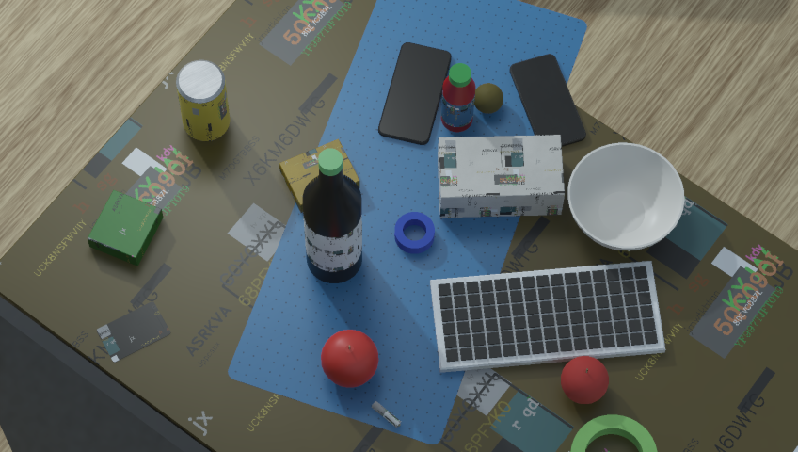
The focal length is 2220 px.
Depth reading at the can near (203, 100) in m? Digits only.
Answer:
2.98
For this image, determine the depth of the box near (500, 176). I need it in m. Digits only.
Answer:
3.00
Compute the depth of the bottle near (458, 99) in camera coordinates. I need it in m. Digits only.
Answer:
3.01
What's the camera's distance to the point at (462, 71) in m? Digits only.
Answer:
2.99
